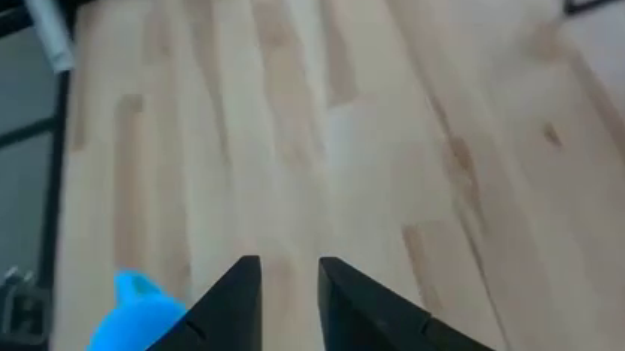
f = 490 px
### Of the two, the point at 154,178 and the point at 450,172, which is closest to the camera?
the point at 450,172

### What's the 3D distance the point at 145,151 to the point at 482,199? A rough figure will do. Don't use digits.
thirty-one centimetres

### What's the range from the camera to the point at 329,126? A rough figure will do. Don't use digits.
forty-four centimetres

### I need to know: is the point at 145,151 over 20 centimetres from the camera?
yes

### What's the depth to the point at 344,203? A rough figure will do. Don't use digits.
forty centimetres

